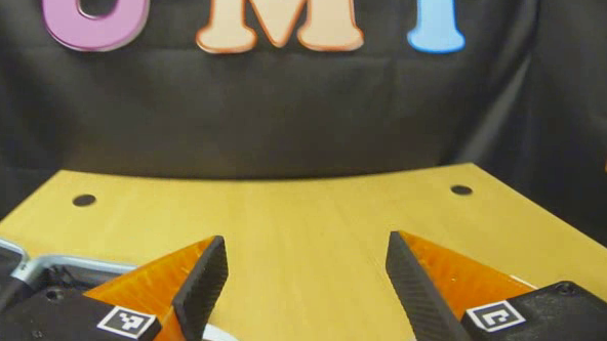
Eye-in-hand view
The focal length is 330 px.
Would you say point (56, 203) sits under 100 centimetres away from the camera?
Yep
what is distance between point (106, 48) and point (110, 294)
61.7 centimetres
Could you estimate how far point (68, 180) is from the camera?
63.9 centimetres
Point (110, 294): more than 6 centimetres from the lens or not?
Yep
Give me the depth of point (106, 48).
51.9 centimetres
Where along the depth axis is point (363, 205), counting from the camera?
66.5 centimetres
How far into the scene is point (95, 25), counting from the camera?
48.7 centimetres
